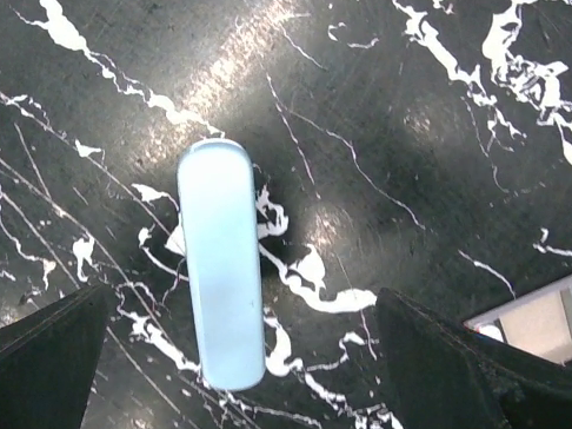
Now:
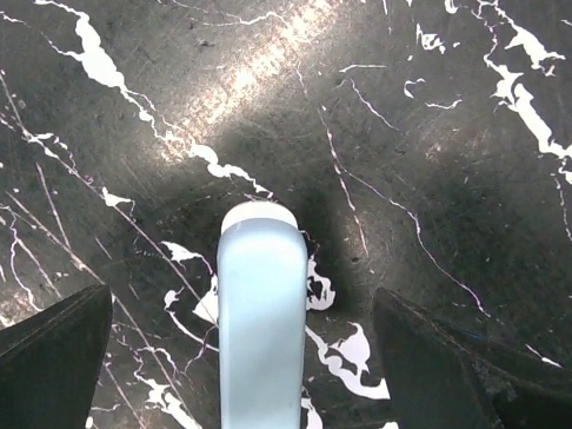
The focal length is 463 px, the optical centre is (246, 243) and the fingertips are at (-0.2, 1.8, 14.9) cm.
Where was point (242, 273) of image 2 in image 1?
[197, 187]
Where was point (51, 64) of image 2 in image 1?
[20, 33]
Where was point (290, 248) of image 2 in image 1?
[237, 160]
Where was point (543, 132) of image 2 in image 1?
[450, 62]
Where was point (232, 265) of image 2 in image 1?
[186, 180]
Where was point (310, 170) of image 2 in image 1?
[255, 110]
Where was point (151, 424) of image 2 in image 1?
[136, 355]
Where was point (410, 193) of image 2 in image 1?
[343, 124]
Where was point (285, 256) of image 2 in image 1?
[234, 168]
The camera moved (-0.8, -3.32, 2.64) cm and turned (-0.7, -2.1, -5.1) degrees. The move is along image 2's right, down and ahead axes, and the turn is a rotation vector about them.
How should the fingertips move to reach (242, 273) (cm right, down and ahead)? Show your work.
Match in image 1: (197, 187)
Lens distortion: small
With the camera's turn undone = (197, 187) rotated by (0.7, 2.1, 5.1) degrees = (219, 178)
Parallax in y = 178 - 273 = -95 px
Pixels from centre = 178 - 243 = -65 px
Depth = (focal length * move down - pixels from centre * move ahead) / parallax = (463 * (-3.32) - (-65) * 2.64) / (-95) = (-1537.16 - (-171.6)) / (-95) = -1365.56 / (-95) = 14.4 cm
Right of the camera = (x - centre x) * depth / focal length = (242 - 246) * 14.4 / 463 = -0.1 cm
Down from the camera = (y - centre y) * depth / focal length = (273 - 243) * 14.4 / 463 = 0.9 cm
From the fingertips = (right, down, depth) - fingertips = (-0.1, 0.9, 14.4) - (-0.2, 1.8, 14.9) = (0.1, -0.9, -0.5) cm
Between the fingers? yes
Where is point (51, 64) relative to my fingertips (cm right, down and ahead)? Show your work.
Match in image 1: (20, 33)
Lens distortion: small
With the camera's turn undone = (20, 33) rotated by (0.7, 2.1, 5.1) degrees = (59, 11)
Parallax in y = 11 - 64 = -53 px
Pixels from centre = 11 - 243 = -232 px
Depth = (focal length * move down - pixels from centre * move ahead) / parallax = (463 * (-3.32) - (-232) * 2.64) / (-53) = (-1537.16 - (-612.48)) / (-53) = -924.68 / (-53) = 17.4 cm
Right of the camera = (x - centre x) * depth / focal length = (51 - 246) * 17.4 / 463 = -7.3 cm
Down from the camera = (y - centre y) * depth / focal length = (64 - 243) * 17.4 / 463 = -6.7 cm
From the fingertips = (right, down, depth) - fingertips = (-7.3, -6.7, 17.4) - (-0.2, 1.8, 14.9) = (-7.1, -8.5, 2.5) cm
Between the fingers? no
